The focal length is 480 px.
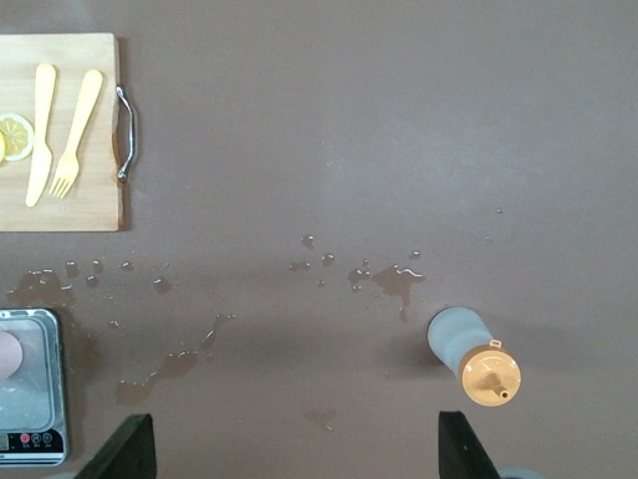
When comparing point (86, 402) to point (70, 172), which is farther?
point (86, 402)

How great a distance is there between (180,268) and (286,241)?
13.9cm

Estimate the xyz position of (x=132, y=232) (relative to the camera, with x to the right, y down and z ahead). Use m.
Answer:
(-0.236, -0.009, 0.614)

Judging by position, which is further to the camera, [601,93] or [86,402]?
[86,402]

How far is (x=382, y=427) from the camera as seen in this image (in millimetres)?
607

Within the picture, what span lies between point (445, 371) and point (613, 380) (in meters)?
0.208

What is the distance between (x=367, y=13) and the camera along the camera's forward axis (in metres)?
0.577

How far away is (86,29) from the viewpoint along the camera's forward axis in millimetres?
599

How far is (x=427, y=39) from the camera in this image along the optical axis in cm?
57.4

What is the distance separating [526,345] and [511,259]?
109mm

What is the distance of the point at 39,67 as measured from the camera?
58.5 cm

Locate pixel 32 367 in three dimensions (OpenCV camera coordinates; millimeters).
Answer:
(-352, 158, 594)

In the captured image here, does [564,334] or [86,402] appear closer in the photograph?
[564,334]

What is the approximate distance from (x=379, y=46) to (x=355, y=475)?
53.8 cm

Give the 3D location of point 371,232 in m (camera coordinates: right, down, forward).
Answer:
(0.064, -0.009, 0.593)

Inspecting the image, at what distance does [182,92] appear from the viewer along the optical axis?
59.9 cm

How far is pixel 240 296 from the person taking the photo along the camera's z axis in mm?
609

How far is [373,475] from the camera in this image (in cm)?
61.2

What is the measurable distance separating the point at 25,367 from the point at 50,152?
266mm

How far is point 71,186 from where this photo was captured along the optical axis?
596 mm

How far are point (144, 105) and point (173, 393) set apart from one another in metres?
0.369
